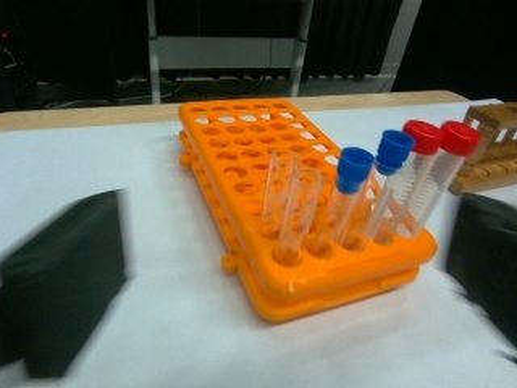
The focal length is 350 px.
> In the actual world, the orange rack at (x=233, y=131) is how far from the red cap at (x=427, y=134), in cm? Reply in plain English.
Around 18.7 centimeters, point to point.
> I'd like to know the width of the short blue-capped tube at (x=356, y=162). Report lengths in cm. Reply in plain English.
About 1.5 centimeters across.
> Need to know how long the short blue-capped tube at (x=356, y=162) is before moving on. Report lengths in cm. Reply in plain English.
About 2.3 centimeters.
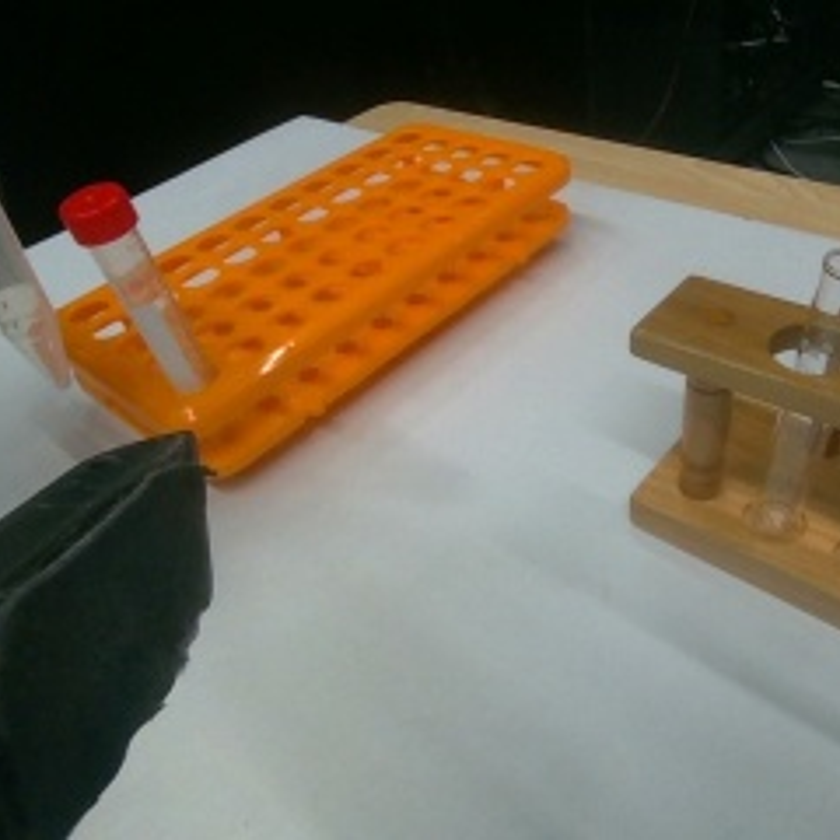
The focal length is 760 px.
> In the actual world, the red cap at (x=96, y=211) is how far from the orange rack at (x=334, y=271), in cm? Reply in plain English.
Around 11.6 centimeters, point to point.
> I'd like to know the width of the red cap at (x=96, y=211). Report lengths in cm. Reply in plain English.
About 2.1 centimeters across.
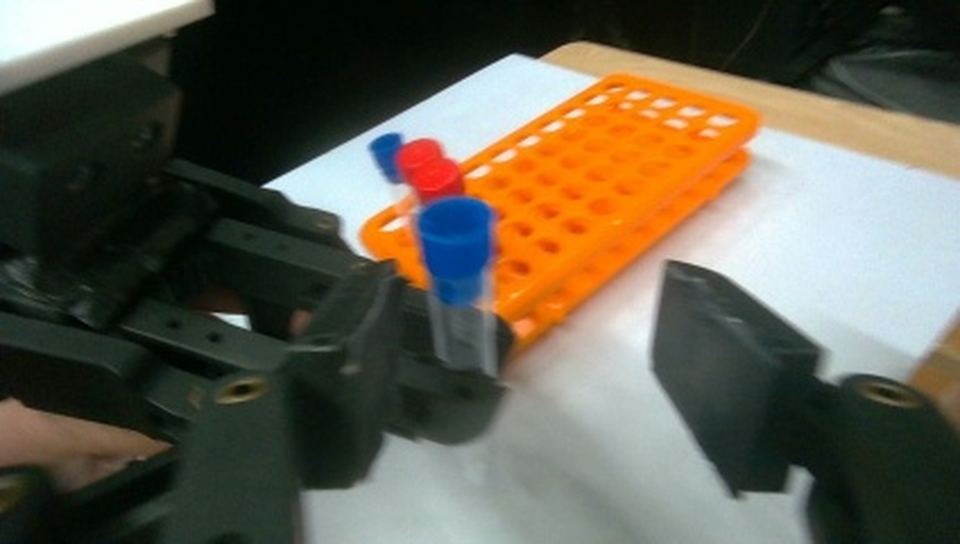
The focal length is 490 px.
> I'd like to know the width of the blue-capped tube at (x=453, y=223). Report lengths in cm. Reply in plain English.
About 1.3 centimeters across.
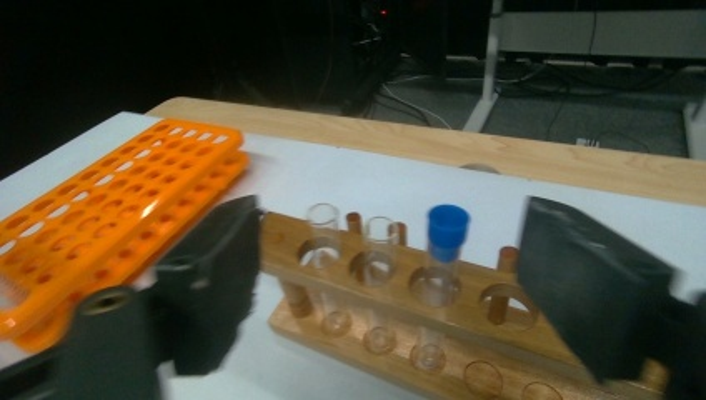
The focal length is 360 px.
> I'd like to know the width of the blue cap at (x=450, y=219). Report lengths in cm. Reply in plain English.
About 1.4 centimeters across.
